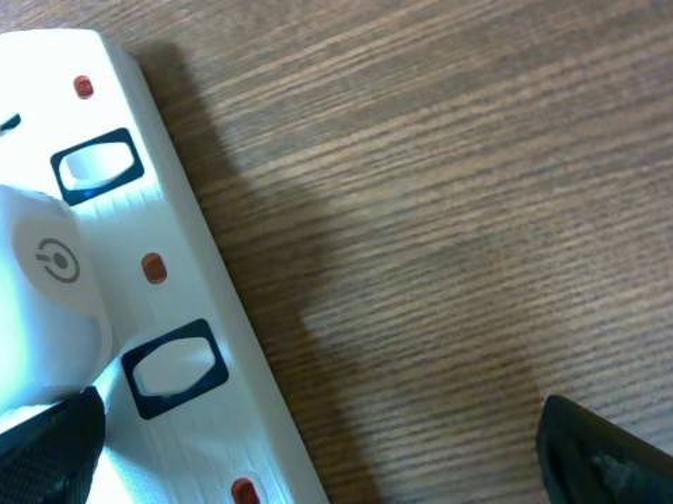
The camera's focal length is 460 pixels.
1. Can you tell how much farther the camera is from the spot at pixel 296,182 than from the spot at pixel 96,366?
3.0cm
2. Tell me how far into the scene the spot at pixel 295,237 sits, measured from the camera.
11.9cm
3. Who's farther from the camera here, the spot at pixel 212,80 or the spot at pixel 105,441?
The spot at pixel 212,80
